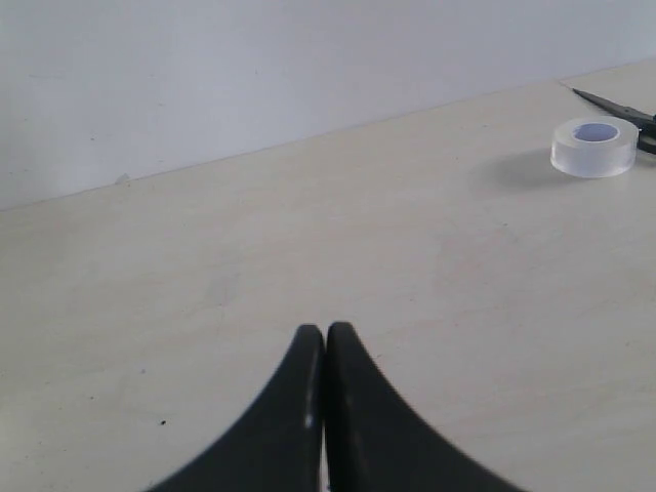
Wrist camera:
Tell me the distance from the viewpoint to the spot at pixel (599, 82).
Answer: The spot at pixel (599, 82) sits about 63.2cm away.
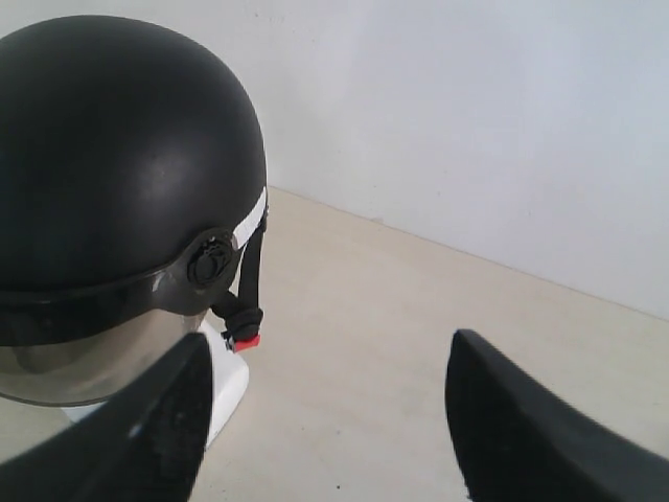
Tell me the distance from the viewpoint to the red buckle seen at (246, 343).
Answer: The red buckle seen at (246, 343) sits about 45.1cm away.
